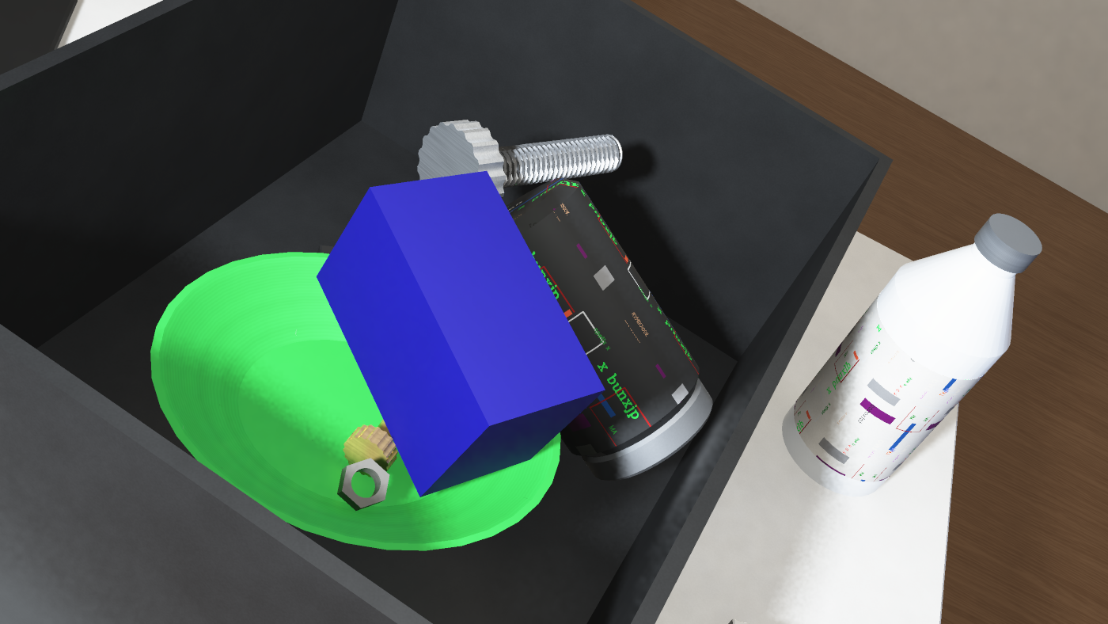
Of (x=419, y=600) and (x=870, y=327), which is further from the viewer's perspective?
(x=870, y=327)

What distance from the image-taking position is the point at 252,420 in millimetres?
445

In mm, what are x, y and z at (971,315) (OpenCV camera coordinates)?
(213, 2, 597)

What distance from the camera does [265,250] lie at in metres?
0.649

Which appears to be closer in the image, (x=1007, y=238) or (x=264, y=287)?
(x=264, y=287)

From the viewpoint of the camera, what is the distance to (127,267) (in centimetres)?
58.6

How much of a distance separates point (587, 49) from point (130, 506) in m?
0.394

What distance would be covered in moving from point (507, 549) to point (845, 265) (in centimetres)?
39.5

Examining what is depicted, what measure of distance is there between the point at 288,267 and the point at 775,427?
1.089ft

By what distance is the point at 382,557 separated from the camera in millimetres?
542

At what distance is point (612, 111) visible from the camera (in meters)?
0.675

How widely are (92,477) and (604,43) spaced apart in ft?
1.291

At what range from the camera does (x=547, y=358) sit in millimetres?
418

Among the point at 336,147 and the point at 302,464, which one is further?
the point at 336,147

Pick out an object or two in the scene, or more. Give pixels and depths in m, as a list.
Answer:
- bottle (909, 360): 0.614 m
- nut (375, 474): 0.427 m

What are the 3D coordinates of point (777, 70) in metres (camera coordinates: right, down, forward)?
(0.542, -0.585, 2.840)

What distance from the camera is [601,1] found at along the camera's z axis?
642 mm

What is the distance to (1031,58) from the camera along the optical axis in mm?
2817
